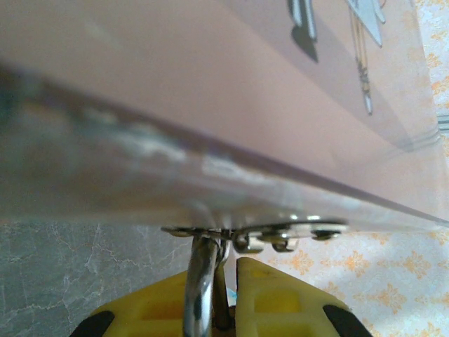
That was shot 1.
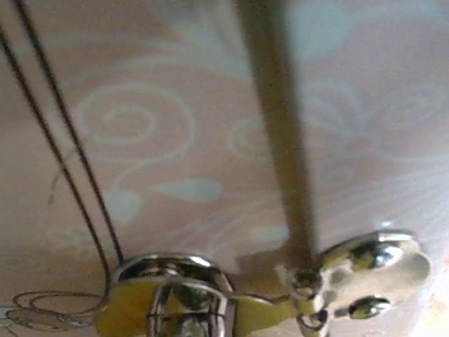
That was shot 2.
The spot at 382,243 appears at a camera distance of 0.062 meters.
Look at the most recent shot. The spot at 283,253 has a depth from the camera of 0.064 meters.
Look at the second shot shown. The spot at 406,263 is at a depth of 0.064 meters.
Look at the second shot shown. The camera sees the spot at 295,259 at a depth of 0.065 meters.
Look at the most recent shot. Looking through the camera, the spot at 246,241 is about 0.062 meters away.
